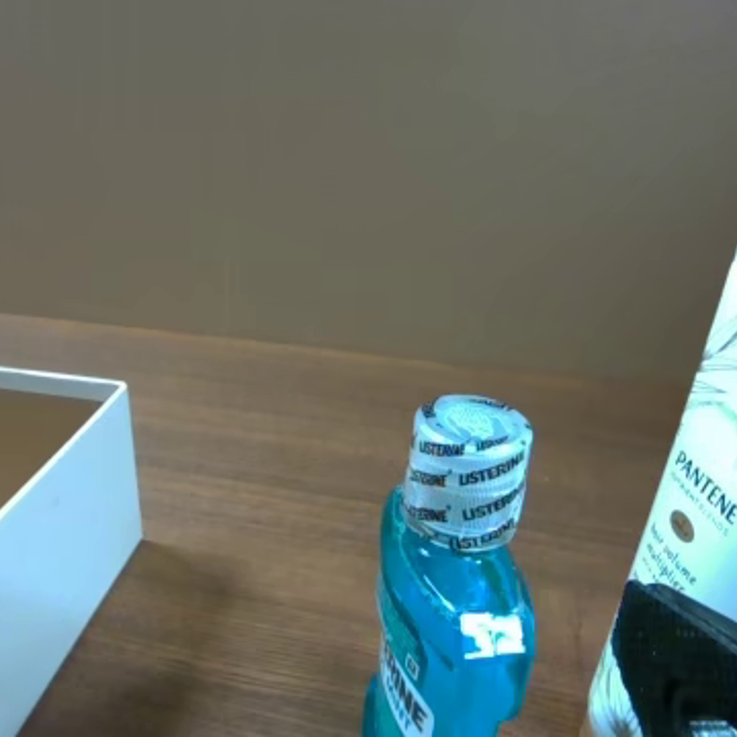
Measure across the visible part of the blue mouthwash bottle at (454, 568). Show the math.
Actual size ≈ 3.9 cm
Edges: (382, 562), (521, 575)
Size in the image = sqrt((521 - 382)^2 + (575 - 562)^2) = 140 px
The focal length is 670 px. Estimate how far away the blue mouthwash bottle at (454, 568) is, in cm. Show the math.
Depth = focal length * actual size / size in the image = 670 * 3.9 / 140 = 18.7 cm
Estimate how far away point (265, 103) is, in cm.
55.5
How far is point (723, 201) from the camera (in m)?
0.518
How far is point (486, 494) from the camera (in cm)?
16.9
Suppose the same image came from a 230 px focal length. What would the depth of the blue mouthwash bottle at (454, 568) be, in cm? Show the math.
Depth = focal length * actual size / size in the image = 230 * 3.9 / 140 = 6.4 cm
